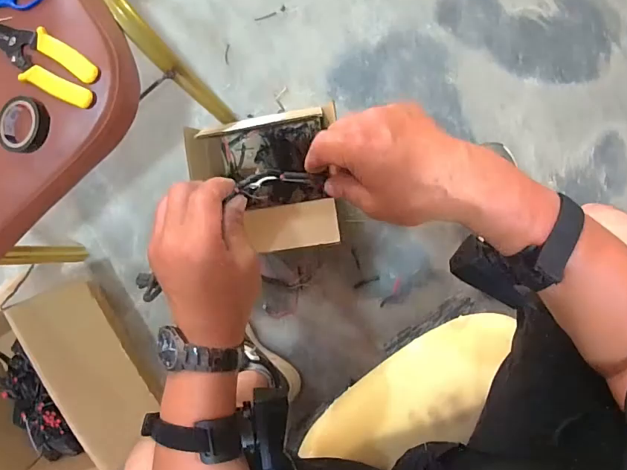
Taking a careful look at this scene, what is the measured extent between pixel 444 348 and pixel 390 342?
0.871 ft

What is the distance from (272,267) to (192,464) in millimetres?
518

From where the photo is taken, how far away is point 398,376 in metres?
0.551

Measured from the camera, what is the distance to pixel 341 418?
558mm

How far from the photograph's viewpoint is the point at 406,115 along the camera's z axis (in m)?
0.315

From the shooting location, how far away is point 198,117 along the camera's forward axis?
2.628 feet

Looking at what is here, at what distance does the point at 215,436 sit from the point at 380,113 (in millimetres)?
270

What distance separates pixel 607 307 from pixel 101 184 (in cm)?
83.7

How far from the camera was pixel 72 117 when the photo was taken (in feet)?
1.207

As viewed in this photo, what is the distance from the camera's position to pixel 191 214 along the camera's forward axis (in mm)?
316

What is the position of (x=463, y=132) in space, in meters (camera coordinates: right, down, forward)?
(0.279, -0.185, 0.796)

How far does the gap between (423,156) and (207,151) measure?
19.87 inches

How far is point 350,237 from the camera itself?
2.713ft

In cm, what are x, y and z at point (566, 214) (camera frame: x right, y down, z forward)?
(17.5, -1.2, 28.0)

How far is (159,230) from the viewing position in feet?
1.079

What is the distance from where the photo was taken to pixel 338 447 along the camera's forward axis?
546mm

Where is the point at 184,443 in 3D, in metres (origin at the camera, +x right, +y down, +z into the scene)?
(-0.096, 0.162, 0.316)

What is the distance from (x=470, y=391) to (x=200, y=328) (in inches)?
14.07
